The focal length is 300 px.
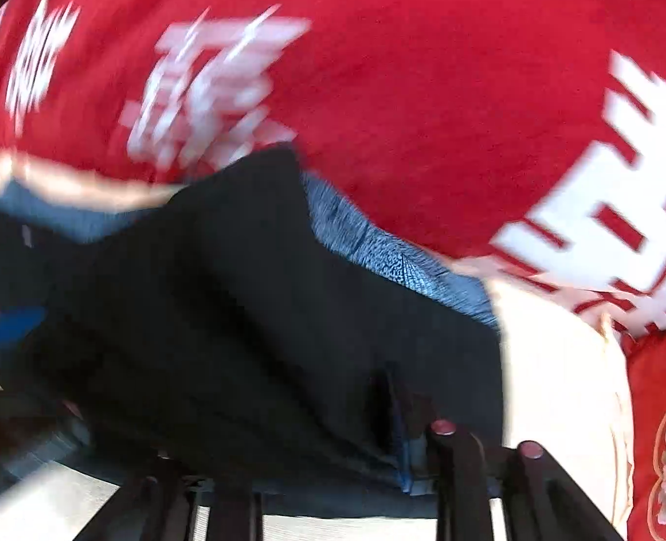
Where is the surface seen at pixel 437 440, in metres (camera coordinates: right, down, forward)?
(0.028, 0.045, 0.068)

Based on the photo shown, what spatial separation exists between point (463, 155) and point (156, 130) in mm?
216

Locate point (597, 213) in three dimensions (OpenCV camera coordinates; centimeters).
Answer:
(17.9, -4.4, 14.5)

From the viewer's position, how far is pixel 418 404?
86mm

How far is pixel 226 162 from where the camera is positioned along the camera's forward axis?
0.198m

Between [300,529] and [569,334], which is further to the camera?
[569,334]

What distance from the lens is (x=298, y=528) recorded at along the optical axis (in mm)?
126

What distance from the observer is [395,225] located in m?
0.206

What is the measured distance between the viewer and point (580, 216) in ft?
0.497

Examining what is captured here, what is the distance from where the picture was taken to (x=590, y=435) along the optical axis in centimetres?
17.1

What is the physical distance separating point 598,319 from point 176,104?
42.2cm

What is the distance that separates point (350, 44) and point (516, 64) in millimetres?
90

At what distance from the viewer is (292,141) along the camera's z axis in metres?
0.177

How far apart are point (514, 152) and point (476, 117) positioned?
3.1cm

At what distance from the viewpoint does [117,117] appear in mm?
184

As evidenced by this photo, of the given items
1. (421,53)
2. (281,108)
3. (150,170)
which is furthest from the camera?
(150,170)

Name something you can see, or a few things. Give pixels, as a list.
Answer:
- pants (354,337)
